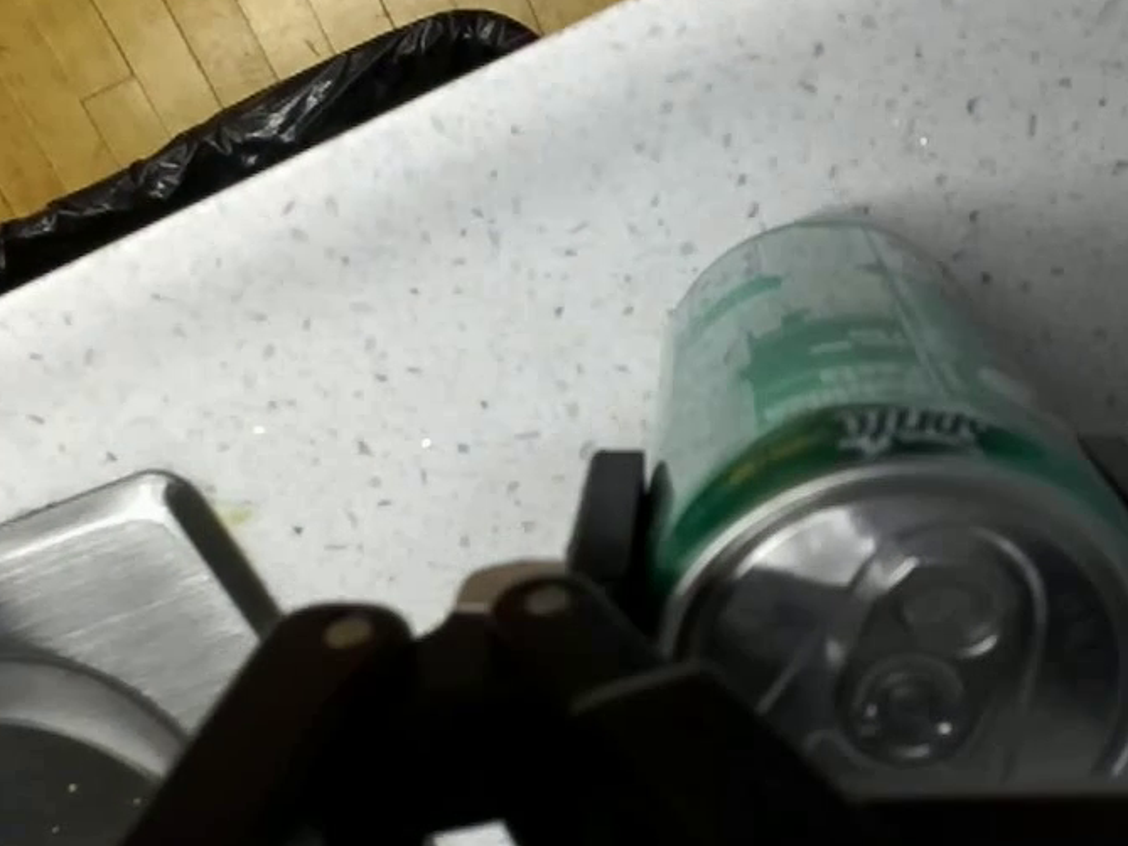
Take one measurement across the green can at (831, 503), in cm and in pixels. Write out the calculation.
True size ≈ 4.9 cm
Opposite edges: (655, 503), (1123, 503)
Size in the image = 1123 - 655 = 468 px
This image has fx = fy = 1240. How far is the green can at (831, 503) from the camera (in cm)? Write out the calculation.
Distance from the camera = focal length * true size / size in the image = 1240 * 4.9 / 468 = 13.0 cm
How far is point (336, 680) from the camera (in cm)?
10.9
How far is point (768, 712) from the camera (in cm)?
13.1
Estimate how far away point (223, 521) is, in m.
0.25
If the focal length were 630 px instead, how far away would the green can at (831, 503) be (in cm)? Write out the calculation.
Distance from the camera = focal length * true size / size in the image = 630 * 4.9 / 468 = 6.6 cm
